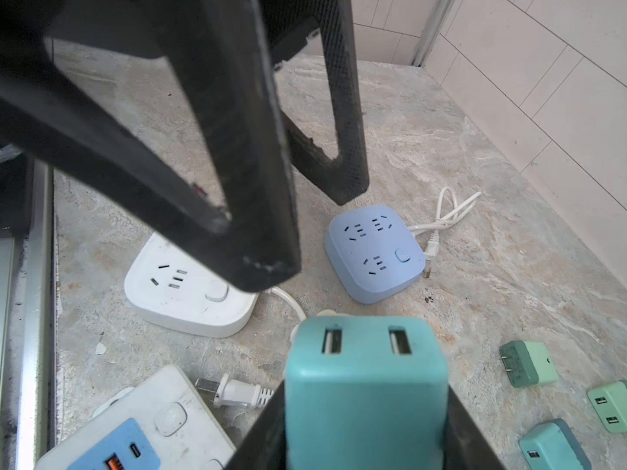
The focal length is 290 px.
Tell me the sideways distance I'd have to cover to line up with the pale blue rounded socket block.
right by 0.8 inches
Along the direction of approach, how far does the pale blue rounded socket block lie ahead of the tips?
8.1 inches
